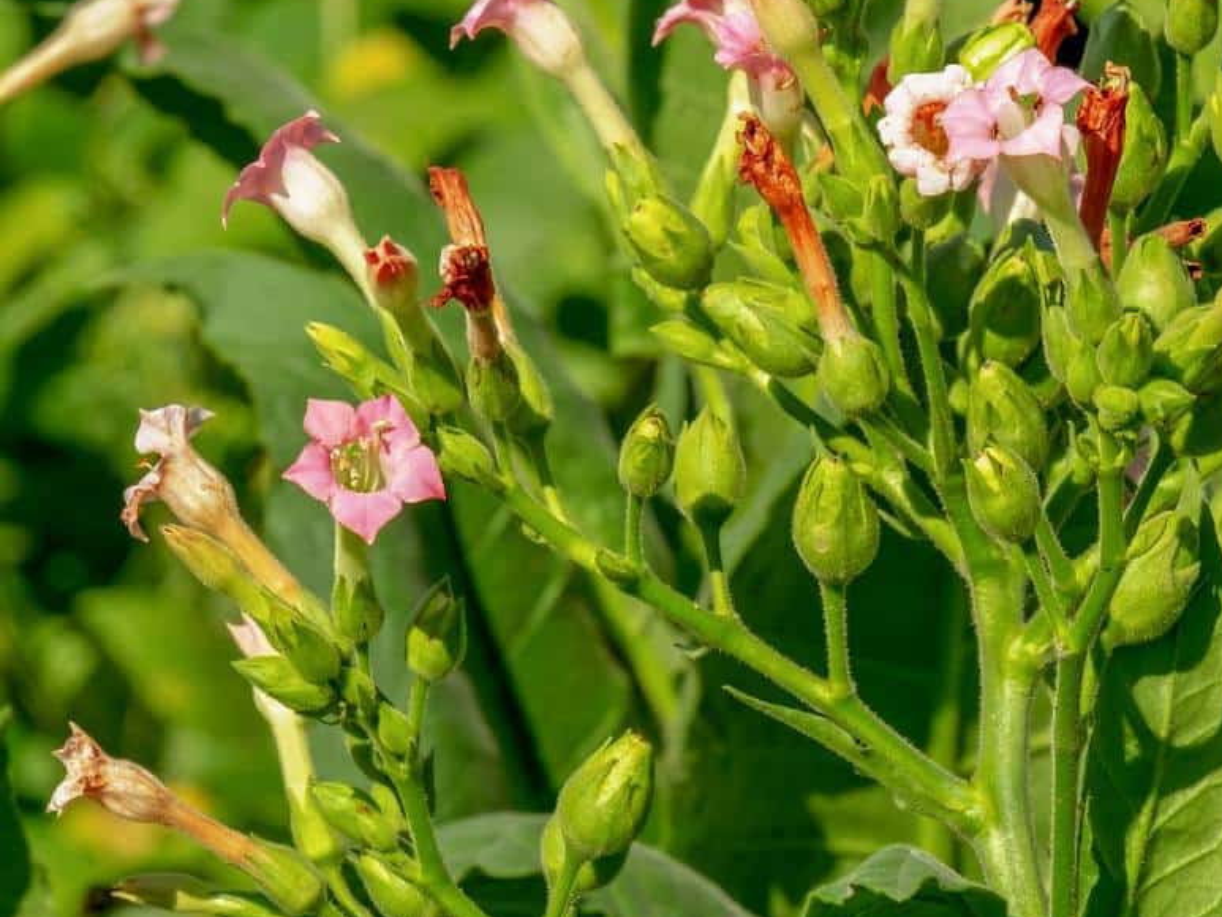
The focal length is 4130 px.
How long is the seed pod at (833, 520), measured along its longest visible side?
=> ~0.021 metres
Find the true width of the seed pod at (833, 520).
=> ~0.014 metres
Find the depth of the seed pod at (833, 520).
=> ~0.656 metres
